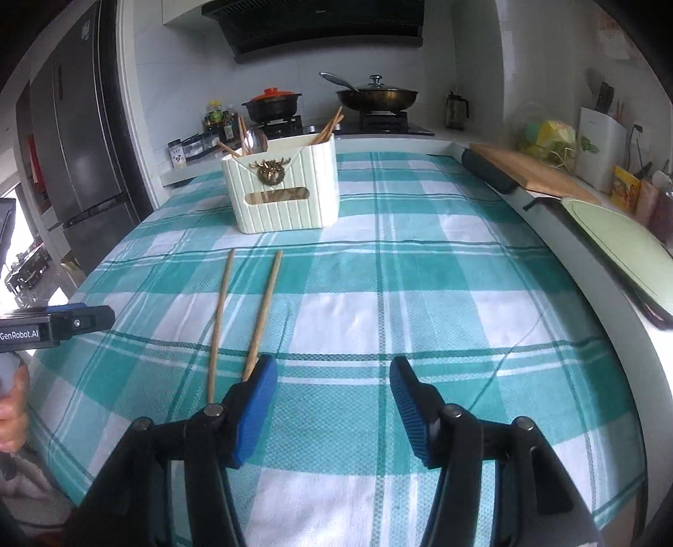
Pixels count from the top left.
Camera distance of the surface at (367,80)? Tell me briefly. The surface at (367,80) sits 0.929 metres from the camera.
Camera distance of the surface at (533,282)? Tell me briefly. The surface at (533,282) sits 0.244 metres from the camera.
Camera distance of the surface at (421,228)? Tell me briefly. The surface at (421,228) sits 0.349 metres from the camera.
